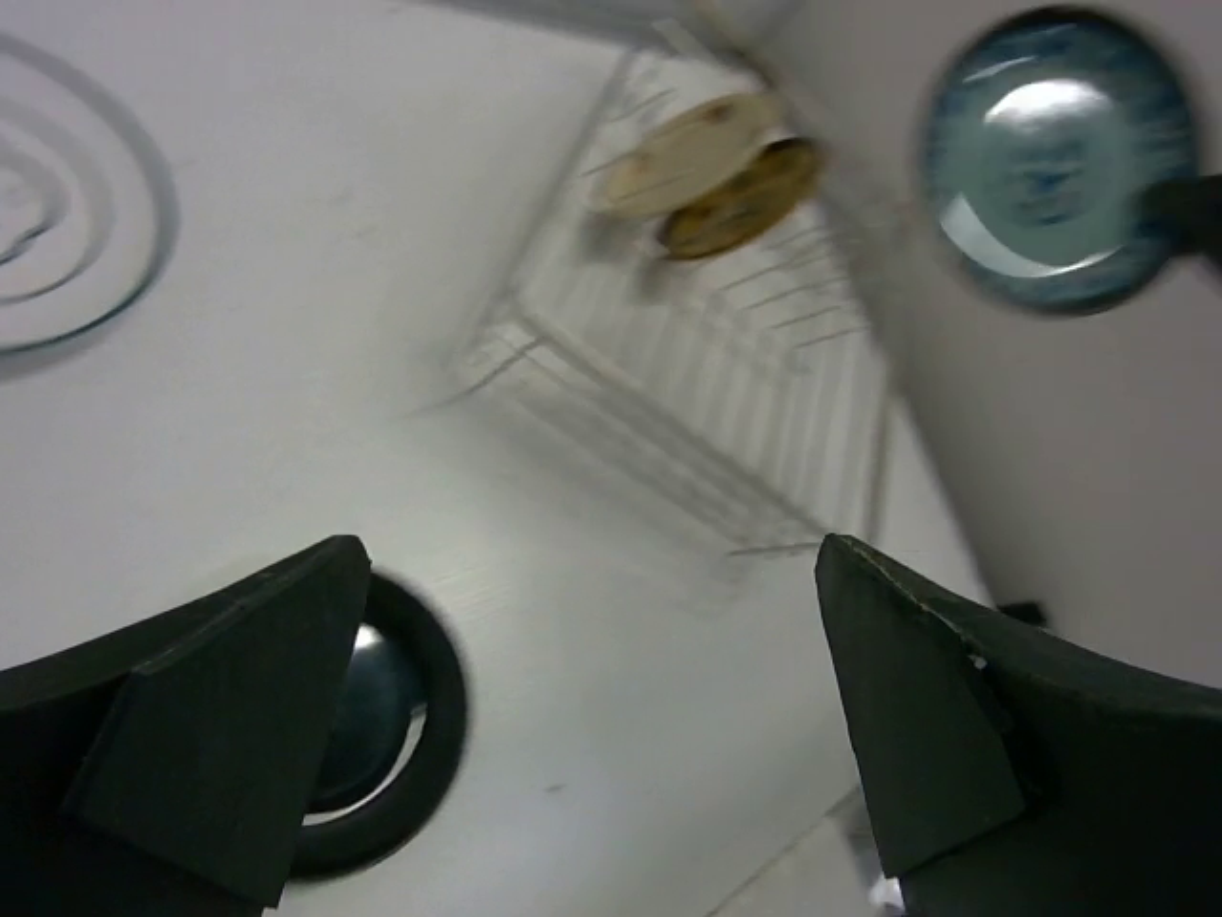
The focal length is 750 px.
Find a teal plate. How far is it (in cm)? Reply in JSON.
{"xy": [1058, 115], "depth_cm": 36.7}
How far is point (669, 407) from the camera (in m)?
0.582
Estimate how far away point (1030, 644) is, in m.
0.088
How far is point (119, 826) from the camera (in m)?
0.077
